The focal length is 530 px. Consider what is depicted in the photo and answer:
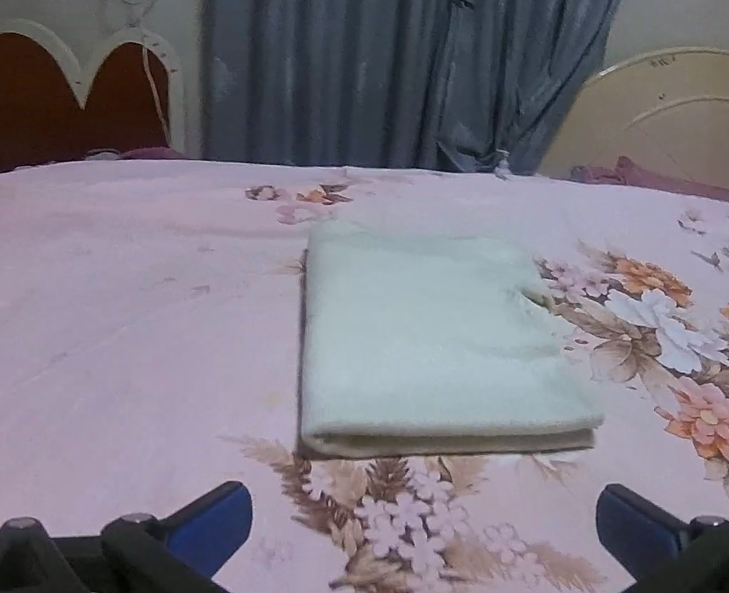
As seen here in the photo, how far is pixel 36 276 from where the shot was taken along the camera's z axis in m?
0.430

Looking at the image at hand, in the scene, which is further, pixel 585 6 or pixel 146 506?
pixel 585 6

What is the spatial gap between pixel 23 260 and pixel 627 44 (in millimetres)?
1873

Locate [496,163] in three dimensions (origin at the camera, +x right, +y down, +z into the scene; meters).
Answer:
(0.424, -0.444, 1.678)

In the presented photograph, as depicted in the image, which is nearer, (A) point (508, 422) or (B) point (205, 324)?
(A) point (508, 422)

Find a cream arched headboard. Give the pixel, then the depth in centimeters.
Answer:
(711,113), 164.3 centimeters

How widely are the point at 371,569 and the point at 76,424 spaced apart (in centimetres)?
19.9

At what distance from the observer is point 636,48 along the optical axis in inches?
61.64

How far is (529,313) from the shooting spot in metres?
0.359

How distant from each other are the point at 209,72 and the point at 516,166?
1.066 meters

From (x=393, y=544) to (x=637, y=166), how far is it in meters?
1.933

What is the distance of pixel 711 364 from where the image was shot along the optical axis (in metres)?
0.373

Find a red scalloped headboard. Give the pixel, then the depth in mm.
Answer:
[47,92], 1511 mm

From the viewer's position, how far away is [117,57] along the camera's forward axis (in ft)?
4.965

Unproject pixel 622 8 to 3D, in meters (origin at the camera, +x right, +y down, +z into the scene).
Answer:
(0.850, -1.045, 1.501)

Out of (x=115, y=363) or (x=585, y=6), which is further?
(x=585, y=6)

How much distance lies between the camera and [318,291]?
38.0 cm

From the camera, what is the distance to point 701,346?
39.6cm

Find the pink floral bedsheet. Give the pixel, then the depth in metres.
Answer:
(83, 335), 0.362 metres

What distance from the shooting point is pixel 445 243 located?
1.526 feet

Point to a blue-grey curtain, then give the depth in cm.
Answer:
[411,21], 149.3 cm
